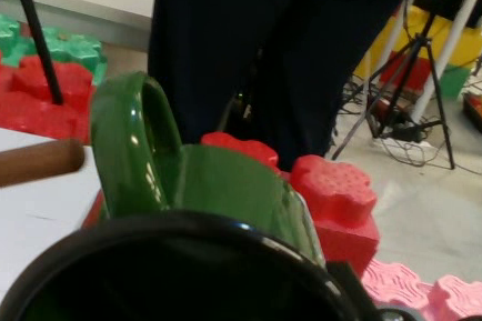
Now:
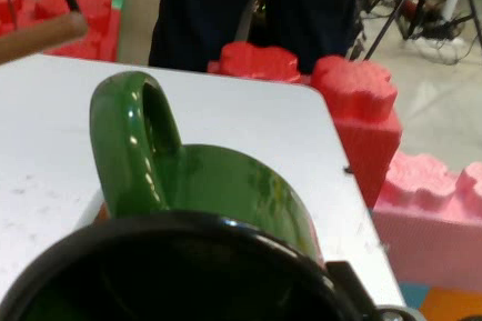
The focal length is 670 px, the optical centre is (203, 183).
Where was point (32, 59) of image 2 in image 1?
[2, 134]
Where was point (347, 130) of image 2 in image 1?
[324, 233]
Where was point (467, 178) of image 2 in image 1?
[439, 291]
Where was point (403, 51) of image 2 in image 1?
[372, 149]
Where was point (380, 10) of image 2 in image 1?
[351, 107]
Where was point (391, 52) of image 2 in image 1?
[360, 150]
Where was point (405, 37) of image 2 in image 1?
[375, 136]
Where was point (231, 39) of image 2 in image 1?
[213, 129]
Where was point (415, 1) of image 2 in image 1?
[387, 102]
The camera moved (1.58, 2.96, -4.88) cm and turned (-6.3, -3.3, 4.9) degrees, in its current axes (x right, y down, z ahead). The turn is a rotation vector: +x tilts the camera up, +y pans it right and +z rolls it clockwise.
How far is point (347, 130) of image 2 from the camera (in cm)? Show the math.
In image 1: (324, 233)
Lens distortion: small
Without the rotation = (324, 233) rotated by (6.3, 3.3, -4.9) degrees = (365, 147)
Disparity in x = 365 - 347 = 18 px
Pixels from centre = 365 - 203 = 162 px
Depth = (focal length · move right - pixels from centre · move ahead) / disparity = (670 · 1.58 - 162 · (-4.88)) / 18 = (1058.6 - (-790.56)) / 18 = 1849.16 / 18 = 102.7 cm
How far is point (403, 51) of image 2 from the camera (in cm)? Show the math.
In image 1: (372, 149)
Lens distortion: small
Without the rotation = (372, 149) rotated by (6.3, 3.3, -4.9) degrees = (409, 57)
Disparity in x = 409 - 403 = 6 px, too small to triangulate
Depth by eye ≈ 259.7 cm
